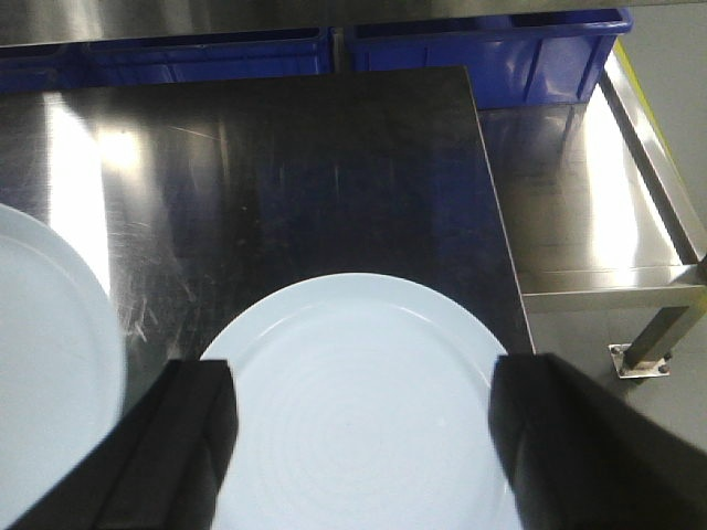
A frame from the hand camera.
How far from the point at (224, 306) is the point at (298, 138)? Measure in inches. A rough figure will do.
6 inches
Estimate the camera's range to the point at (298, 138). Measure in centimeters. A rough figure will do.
43 centimeters
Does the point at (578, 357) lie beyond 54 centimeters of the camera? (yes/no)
yes
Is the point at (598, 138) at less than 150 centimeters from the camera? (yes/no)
yes
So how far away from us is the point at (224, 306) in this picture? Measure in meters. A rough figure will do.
0.34 meters
